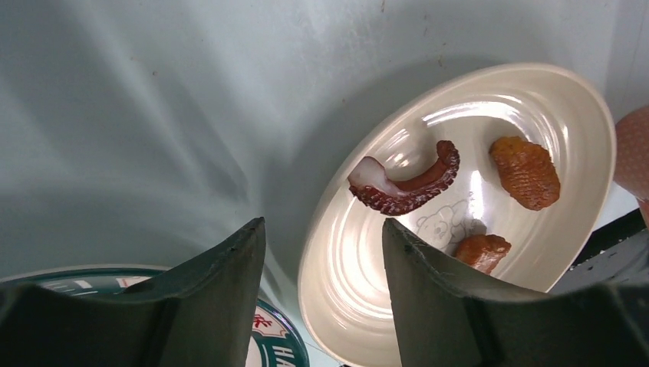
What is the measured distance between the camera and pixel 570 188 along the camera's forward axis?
210 millimetres

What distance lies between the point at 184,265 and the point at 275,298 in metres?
0.106

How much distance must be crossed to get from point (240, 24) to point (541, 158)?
0.172m

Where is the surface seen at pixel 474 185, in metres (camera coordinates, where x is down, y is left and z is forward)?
(0.001, -0.089, 0.194)

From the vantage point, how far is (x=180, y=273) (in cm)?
8.5

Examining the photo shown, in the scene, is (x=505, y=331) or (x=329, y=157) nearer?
(x=505, y=331)

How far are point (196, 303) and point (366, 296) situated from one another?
6.27 inches

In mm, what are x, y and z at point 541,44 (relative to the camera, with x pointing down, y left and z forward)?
(-72, -112, 168)

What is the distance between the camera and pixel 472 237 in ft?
0.679

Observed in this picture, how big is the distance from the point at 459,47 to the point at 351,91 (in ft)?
0.188

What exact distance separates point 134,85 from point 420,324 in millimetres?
124

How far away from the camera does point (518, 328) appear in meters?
0.048

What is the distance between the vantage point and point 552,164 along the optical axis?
0.645 feet

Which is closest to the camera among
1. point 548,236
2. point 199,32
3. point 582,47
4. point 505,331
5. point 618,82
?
point 505,331

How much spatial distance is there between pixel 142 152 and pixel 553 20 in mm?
203

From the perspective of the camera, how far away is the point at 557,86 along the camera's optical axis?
0.157m

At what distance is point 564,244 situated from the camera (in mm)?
223

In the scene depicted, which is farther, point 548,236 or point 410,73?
point 548,236

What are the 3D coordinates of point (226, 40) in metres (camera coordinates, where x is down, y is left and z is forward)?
(-0.053, 0.037, 0.123)

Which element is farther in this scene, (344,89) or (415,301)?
(344,89)

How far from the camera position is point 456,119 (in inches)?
6.66

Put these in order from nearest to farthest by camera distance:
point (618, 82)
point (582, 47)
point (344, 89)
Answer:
1. point (344, 89)
2. point (582, 47)
3. point (618, 82)

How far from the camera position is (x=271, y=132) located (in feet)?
0.473
